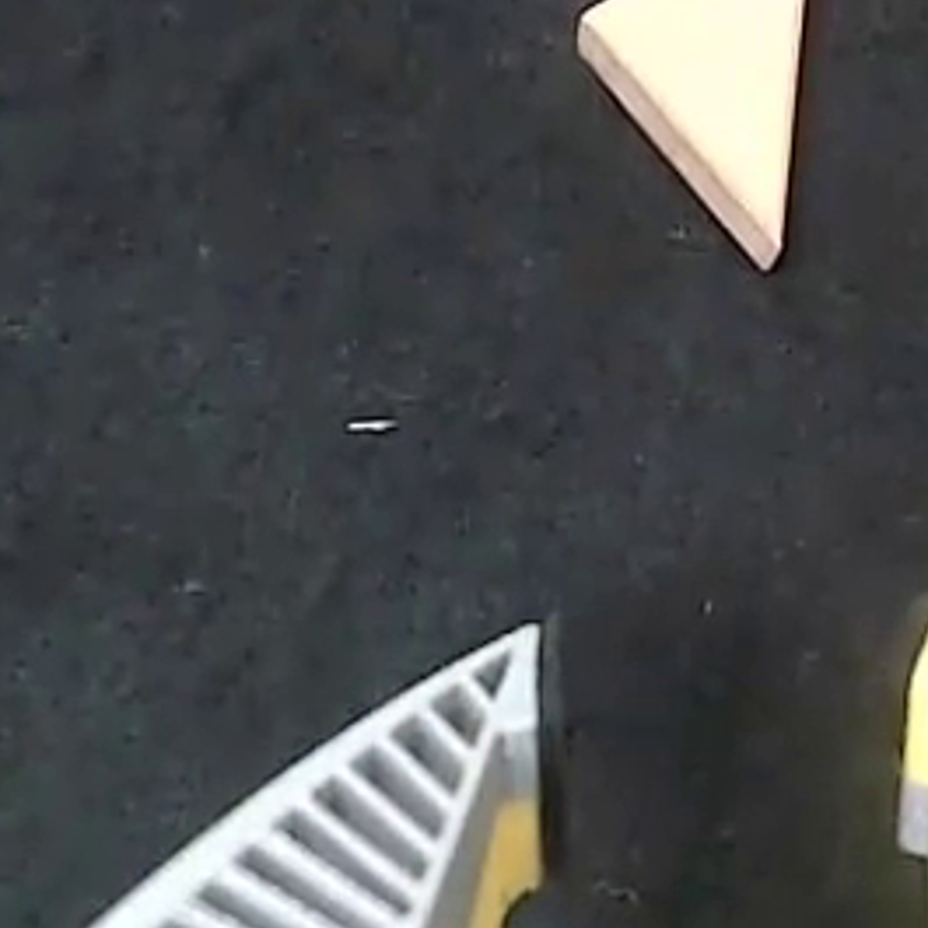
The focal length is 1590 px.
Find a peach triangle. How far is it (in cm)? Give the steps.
Pixel: (712, 64)
Edge pixels: (583, 57), (799, 76)
Size in pixels = sqrt((799 - 583)**2 + (76 - 57)**2) = 217 px
Real size ~ 2.5 cm
Depth = focal length * real size / size in pixels = 1590 * 2.5 / 217 = 18.3 cm
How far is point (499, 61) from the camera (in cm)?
18.3
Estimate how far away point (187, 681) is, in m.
0.16
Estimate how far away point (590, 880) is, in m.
0.16
